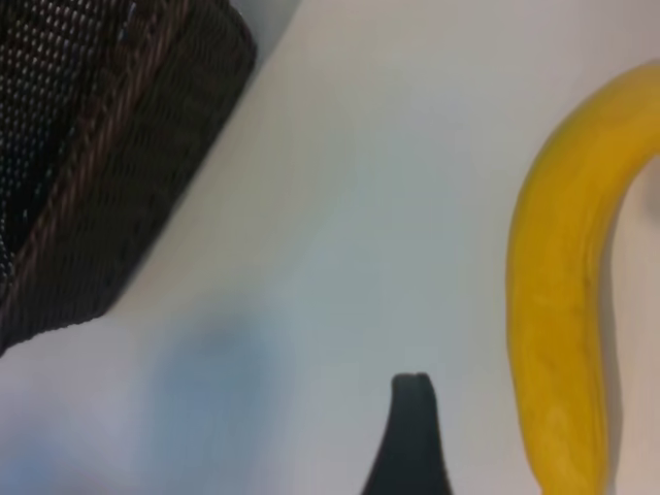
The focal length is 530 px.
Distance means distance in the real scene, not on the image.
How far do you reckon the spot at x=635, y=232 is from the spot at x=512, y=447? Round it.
~11cm
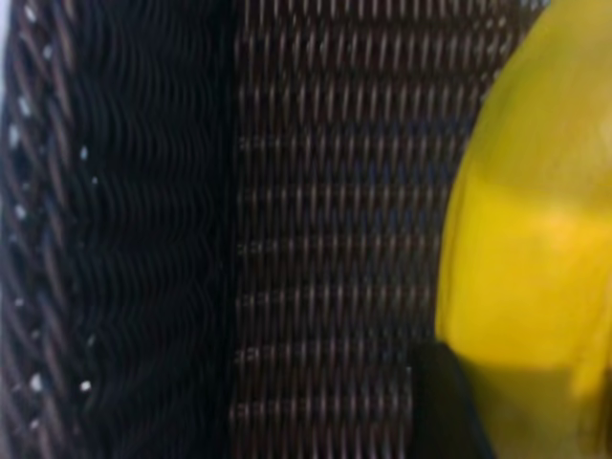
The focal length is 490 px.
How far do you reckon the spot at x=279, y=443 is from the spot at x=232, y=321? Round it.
~6cm
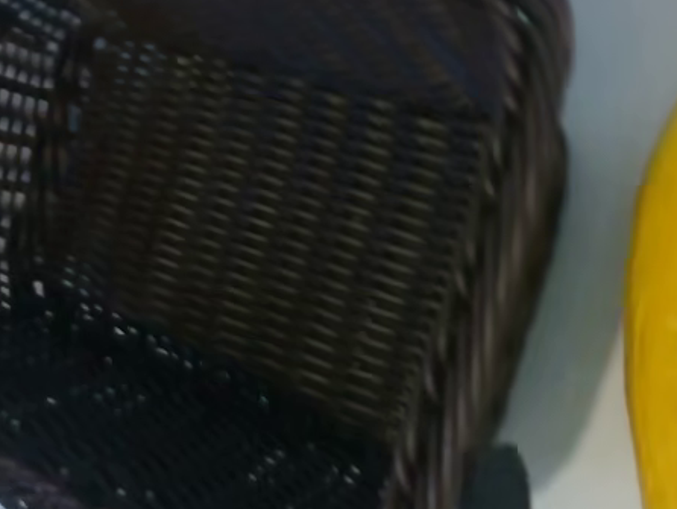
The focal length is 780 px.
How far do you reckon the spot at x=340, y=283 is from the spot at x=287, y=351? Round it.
~4cm
